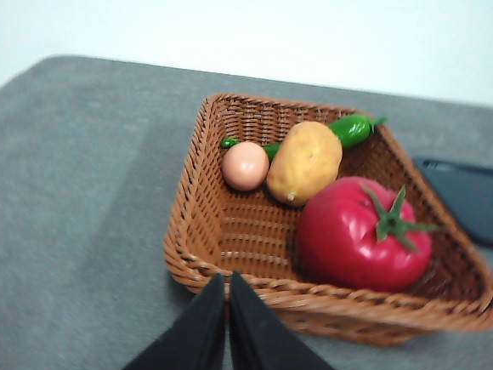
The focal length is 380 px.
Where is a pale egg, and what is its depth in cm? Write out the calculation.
Position in the image: (244, 167)
Edge pixels: (240, 142), (250, 190)
Size in the image = √((250 - 240)² + (190 - 142)²) = 49 px
Real size ≈ 4.7 cm
Depth = focal length · real size / size in the image = 380 · 4.7 / 49 = 36.4 cm
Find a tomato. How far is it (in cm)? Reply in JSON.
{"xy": [362, 235], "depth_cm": 23.1}
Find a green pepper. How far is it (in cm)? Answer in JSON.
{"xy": [349, 129], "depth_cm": 40.2}
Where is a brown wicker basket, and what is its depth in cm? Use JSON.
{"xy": [204, 199], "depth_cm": 28.6}
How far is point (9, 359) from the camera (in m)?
0.21
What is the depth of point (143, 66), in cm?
68.9
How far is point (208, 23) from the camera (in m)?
0.67
